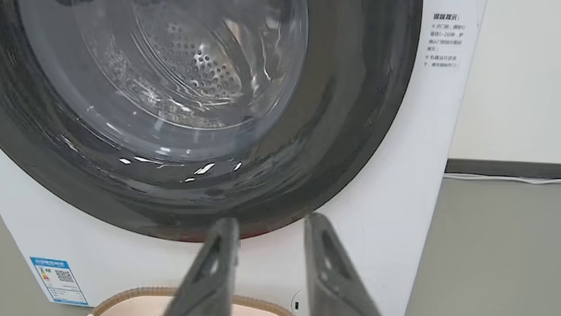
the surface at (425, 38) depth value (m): 0.390
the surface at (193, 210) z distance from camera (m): 0.478
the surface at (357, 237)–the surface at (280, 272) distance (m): 0.129
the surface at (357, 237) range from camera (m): 0.527
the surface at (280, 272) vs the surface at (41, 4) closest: surface at (41, 4)
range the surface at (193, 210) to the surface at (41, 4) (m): 0.290
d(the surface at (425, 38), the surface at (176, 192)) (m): 0.332
